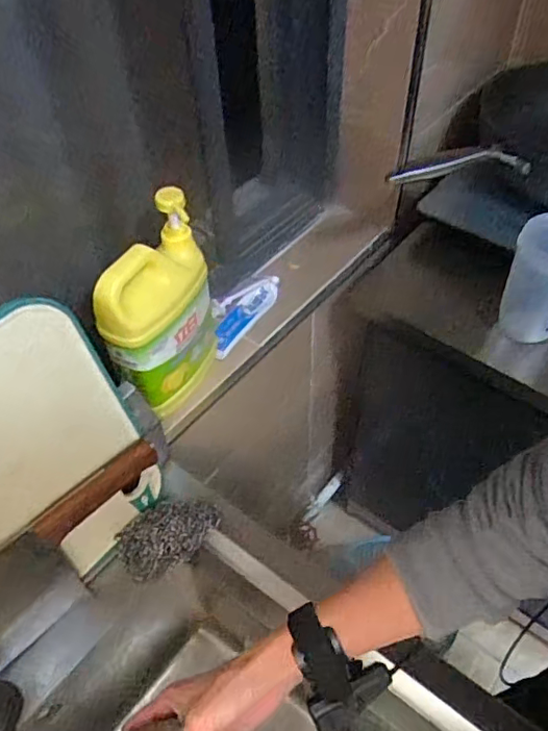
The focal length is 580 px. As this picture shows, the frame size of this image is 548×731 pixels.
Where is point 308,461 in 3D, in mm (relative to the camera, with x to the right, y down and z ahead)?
(75, 206, 1231)

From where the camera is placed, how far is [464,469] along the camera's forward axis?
119.2 cm

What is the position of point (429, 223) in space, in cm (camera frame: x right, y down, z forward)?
(23.5, -21.3, 88.8)

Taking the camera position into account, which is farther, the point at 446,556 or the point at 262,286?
the point at 262,286

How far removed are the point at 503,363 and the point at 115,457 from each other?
54.2 cm

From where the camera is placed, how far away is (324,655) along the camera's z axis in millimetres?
440

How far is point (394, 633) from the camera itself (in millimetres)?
423

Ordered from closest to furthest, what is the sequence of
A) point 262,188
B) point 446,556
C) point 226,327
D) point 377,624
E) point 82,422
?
point 446,556 < point 377,624 < point 82,422 < point 226,327 < point 262,188

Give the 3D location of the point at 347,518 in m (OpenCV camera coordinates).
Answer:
(0.184, 0.383, 1.435)

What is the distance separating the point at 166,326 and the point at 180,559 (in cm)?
24.7

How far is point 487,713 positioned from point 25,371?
0.500m

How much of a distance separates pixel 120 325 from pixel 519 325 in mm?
514

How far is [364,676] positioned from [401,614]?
0.063 meters

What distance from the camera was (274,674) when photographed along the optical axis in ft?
1.412

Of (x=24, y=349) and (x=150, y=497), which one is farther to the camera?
(x=150, y=497)

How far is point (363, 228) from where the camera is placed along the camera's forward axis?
1005 millimetres

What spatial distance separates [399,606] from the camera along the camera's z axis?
0.423 metres

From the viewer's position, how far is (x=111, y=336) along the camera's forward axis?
62.1cm

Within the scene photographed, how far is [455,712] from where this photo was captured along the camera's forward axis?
49.5 cm

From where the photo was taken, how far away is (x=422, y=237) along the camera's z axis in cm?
89.1

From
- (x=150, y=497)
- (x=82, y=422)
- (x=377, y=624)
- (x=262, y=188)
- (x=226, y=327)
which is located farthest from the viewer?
(x=262, y=188)

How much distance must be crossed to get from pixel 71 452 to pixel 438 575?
33.8cm
